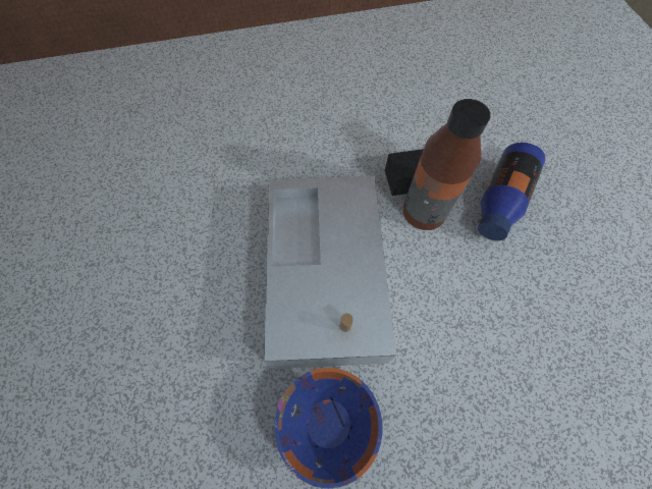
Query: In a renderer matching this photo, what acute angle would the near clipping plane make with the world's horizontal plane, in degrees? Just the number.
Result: 26
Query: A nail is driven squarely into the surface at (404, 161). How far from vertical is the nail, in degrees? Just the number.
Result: 0
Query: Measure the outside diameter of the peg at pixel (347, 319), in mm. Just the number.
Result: 10
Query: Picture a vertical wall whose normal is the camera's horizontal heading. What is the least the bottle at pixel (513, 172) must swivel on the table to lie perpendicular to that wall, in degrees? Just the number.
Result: 30
